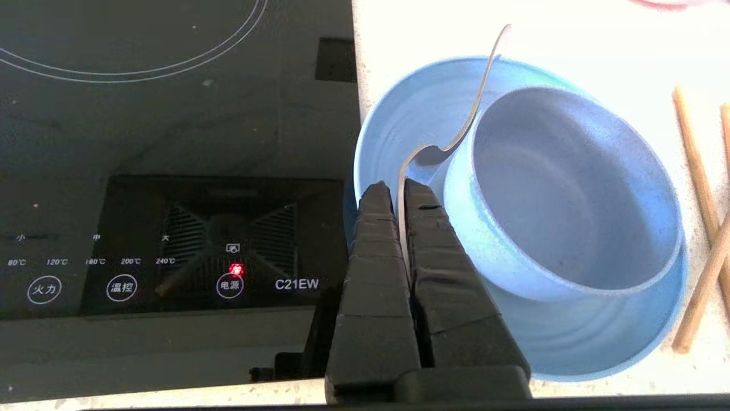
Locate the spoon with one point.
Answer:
(433,156)

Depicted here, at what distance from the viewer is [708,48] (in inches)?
12.47

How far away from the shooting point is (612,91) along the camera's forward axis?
285mm

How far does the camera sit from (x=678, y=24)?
1.077ft

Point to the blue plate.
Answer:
(398, 120)
